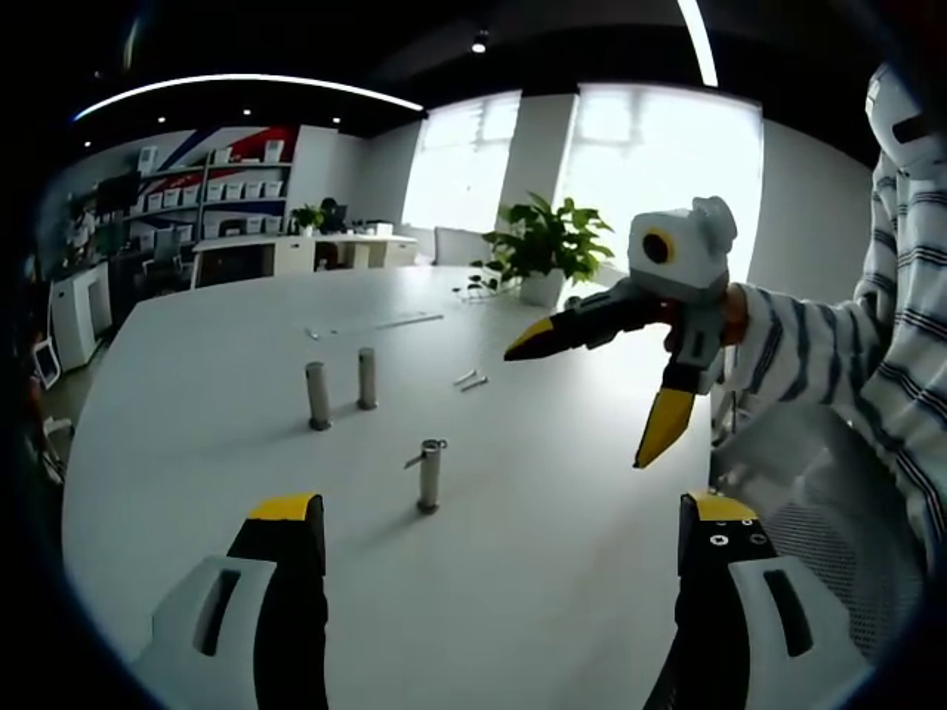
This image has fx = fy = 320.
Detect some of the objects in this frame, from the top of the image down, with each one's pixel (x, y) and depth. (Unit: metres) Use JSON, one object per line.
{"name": "white storage bin", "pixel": [273, 148], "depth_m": 2.901}
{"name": "green potted plant", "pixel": [308, 218], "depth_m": 2.428}
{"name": "white storage bin", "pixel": [253, 225], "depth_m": 3.167}
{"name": "green potted plant", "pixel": [540, 246], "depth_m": 0.886}
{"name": "metal cylinder", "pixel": [367, 398], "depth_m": 0.314}
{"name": "metal cylinder", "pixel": [320, 419], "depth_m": 0.267}
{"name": "metal cylinder", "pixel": [428, 503], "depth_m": 0.214}

